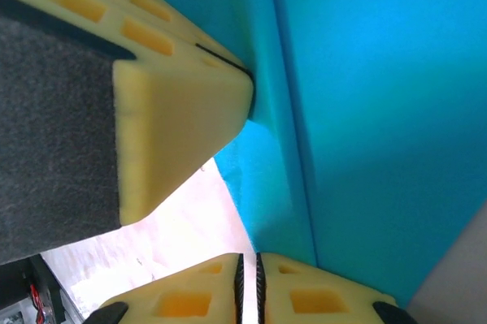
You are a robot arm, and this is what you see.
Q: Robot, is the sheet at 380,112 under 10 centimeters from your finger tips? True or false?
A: true
